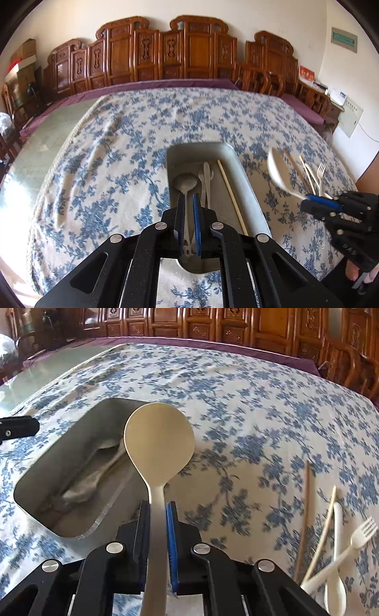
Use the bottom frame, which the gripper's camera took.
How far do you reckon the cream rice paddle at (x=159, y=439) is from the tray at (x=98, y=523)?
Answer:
The vector from the cream rice paddle at (x=159, y=439) to the tray at (x=98, y=523) has a length of 0.084 meters.
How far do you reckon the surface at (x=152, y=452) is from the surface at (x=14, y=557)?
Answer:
The vector from the surface at (x=152, y=452) to the surface at (x=14, y=557) has a length of 0.211 meters.
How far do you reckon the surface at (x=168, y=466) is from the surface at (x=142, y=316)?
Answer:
The vector from the surface at (x=168, y=466) to the surface at (x=142, y=316) has a length of 1.505 meters.
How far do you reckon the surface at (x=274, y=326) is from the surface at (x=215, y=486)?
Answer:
The vector from the surface at (x=274, y=326) to the surface at (x=215, y=486) has a length of 1.198 meters.
